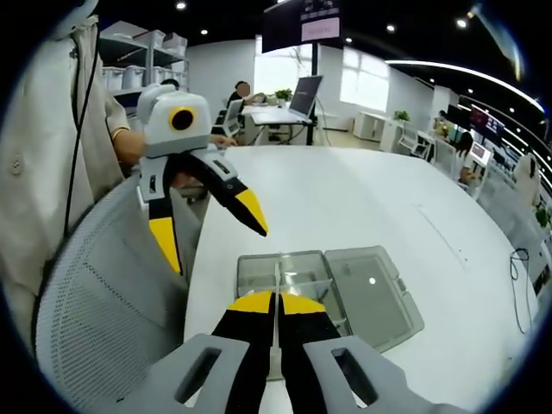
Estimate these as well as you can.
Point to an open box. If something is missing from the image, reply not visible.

x=345, y=297

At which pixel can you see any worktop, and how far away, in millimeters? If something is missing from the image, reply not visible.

x=362, y=198, 446 millimeters

